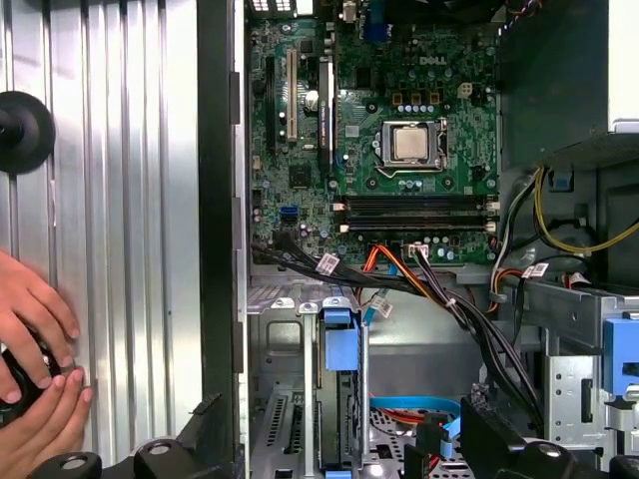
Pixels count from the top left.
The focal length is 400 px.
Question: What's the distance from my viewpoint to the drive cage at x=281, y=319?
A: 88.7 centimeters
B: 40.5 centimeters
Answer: B

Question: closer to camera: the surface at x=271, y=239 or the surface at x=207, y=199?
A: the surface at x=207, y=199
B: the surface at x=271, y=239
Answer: A

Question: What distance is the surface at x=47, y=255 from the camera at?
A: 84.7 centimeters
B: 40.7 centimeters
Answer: B

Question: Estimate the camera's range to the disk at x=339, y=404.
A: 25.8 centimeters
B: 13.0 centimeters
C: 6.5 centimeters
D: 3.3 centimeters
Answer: A

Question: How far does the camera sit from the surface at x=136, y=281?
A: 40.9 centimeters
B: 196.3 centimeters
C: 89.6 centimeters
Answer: A

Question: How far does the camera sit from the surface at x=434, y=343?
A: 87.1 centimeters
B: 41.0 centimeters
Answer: B

